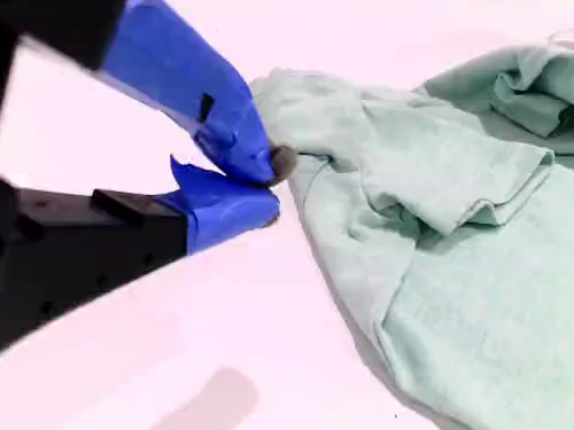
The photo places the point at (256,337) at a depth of 6.4 inches.
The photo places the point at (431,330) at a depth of 6.0 inches.
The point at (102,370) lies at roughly 6.4 inches from the camera.
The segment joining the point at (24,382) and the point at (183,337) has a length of 1.8 inches.
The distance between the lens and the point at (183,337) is 6.6 inches.
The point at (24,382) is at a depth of 6.4 inches.
